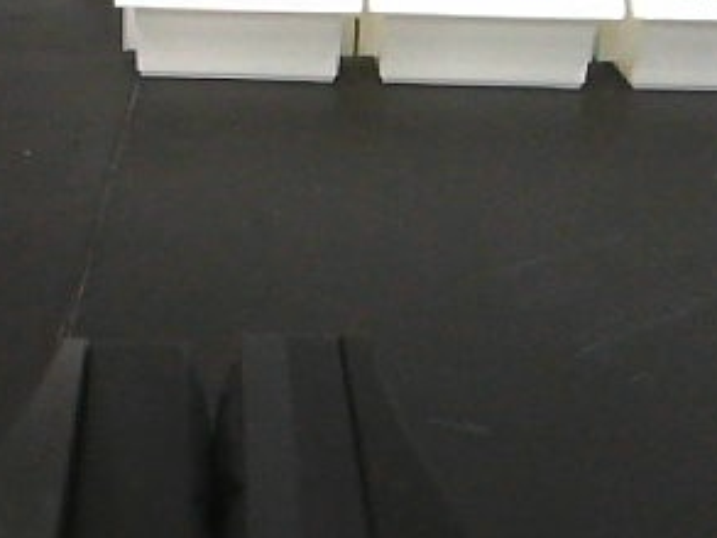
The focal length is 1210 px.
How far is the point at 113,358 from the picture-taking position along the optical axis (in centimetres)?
11.2

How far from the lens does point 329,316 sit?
1.713ft

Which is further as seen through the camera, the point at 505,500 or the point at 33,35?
the point at 33,35

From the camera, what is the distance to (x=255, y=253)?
1.863ft

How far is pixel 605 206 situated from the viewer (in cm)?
63.6

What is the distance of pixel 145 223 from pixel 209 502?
19.73 inches

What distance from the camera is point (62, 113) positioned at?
70.2 cm

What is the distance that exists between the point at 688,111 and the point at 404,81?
171mm

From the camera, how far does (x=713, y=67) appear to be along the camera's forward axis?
78.6 cm

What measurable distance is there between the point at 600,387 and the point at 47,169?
30.9cm

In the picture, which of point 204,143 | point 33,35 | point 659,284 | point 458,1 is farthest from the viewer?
point 33,35

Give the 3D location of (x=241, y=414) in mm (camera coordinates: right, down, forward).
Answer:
(-10, 12, 103)

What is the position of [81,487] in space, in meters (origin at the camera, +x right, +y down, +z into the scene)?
(-0.021, 0.017, 0.094)

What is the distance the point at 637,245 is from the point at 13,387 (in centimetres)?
30.4

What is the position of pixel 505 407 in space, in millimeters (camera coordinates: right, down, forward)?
(54, 51, 474)

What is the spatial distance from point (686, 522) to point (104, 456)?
356 mm

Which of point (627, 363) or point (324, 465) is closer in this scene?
point (324, 465)

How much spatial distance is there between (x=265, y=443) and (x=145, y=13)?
0.674 m

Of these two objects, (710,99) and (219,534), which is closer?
(219,534)

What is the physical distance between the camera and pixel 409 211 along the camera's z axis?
61.6cm

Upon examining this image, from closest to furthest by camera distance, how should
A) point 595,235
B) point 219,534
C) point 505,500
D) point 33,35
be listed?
point 219,534 < point 505,500 < point 595,235 < point 33,35

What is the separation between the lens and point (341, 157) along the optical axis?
2.201 ft

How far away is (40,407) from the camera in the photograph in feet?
0.340
